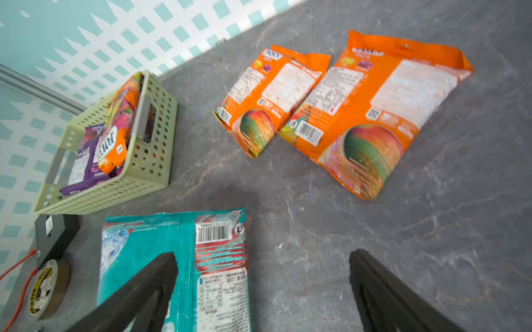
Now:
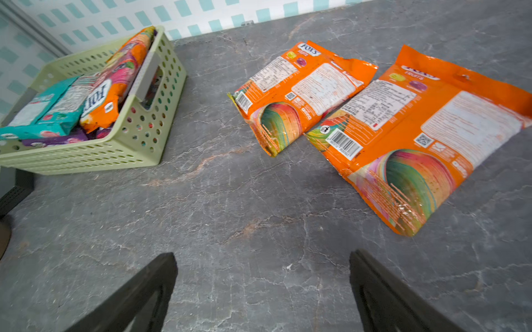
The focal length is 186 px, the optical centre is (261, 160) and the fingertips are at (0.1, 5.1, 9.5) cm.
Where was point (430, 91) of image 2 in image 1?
[375, 68]
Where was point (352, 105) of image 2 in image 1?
[312, 96]
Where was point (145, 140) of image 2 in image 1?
[152, 169]
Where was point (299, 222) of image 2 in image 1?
[284, 208]
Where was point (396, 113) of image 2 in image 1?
[348, 94]
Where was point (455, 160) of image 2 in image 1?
[399, 125]
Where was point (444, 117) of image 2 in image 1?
[388, 89]
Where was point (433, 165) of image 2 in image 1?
[382, 134]
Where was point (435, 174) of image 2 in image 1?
[384, 142]
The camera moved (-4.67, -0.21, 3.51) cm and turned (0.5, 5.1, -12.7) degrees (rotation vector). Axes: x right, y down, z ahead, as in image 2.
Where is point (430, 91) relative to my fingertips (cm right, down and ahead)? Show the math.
In image 1: (375, 68)
Lens distortion: small
Corrected for the turn = (375, 68) rotated by (-0.5, -5.1, 12.7) degrees = (369, 99)
Disparity in x = 369 − 430 = -61 px
Pixels from centre = 369 − 261 = 108 px
Depth = (focal length × move right − pixels from centre × move ahead) ÷ disparity = (186 × (-4.67) − 108 × 3.51) ÷ (-61) = (-868.62 − 379.08) ÷ (-61) = -1247.7 ÷ (-61) = 20.5 cm
Right of the camera ≈ 18.7 cm
Down from the camera ≈ -7.1 cm
From the fingertips = (right, down, depth) − fingertips = (18.7, -7.1, 20.5) − (0.1, 5.1, 9.5) = (18.6, -12.2, 11.0) cm
Between the fingers? no
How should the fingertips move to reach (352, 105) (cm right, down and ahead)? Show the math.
In image 1: (312, 96)
Lens distortion: small
Corrected for the turn = (312, 96) rotated by (-0.5, -5.1, 12.7) degrees = (307, 110)
Disparity in x = 307 − 352 = -45 px
Pixels from centre = 307 − 261 = 46 px
Depth = (focal length × move right − pixels from centre × move ahead) ÷ disparity = (186 × (-4.67) − 46 × 3.51) ÷ (-45) = (-868.62 − 161.46) ÷ (-45) = -1030.08 ÷ (-45) = 22.9 cm
Right of the camera ≈ 11.2 cm
Down from the camera ≈ -6.4 cm
From the fingertips = (right, down, depth) − fingertips = (11.2, -6.4, 22.9) − (0.1, 5.1, 9.5) = (11.1, -11.5, 13.4) cm
Between the fingers? no
